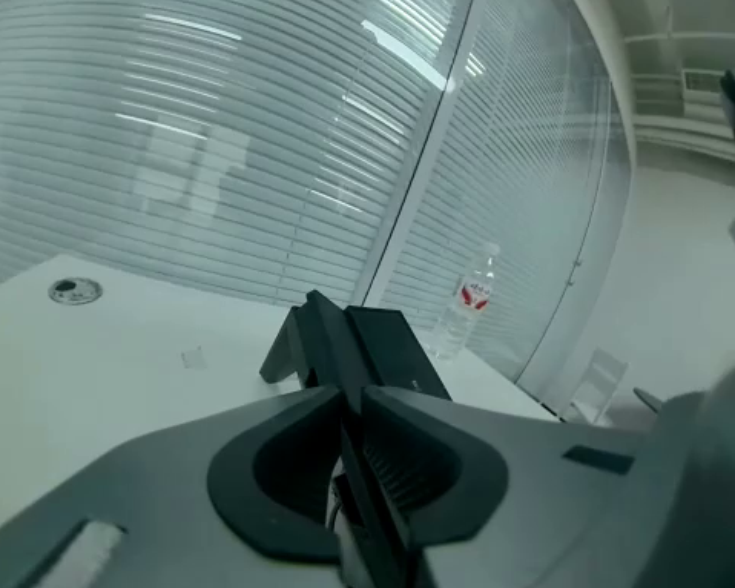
Which is further into the scene, the surface at [548, 381] or the surface at [253, 134]?
Answer: surface at [548, 381]
Less than 60 centimetres from the camera: is that where the surface at [204, 214] is? Reply YES or NO.
Answer: YES
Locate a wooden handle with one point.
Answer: no wooden handle in view
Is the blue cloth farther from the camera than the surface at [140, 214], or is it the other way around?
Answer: not found
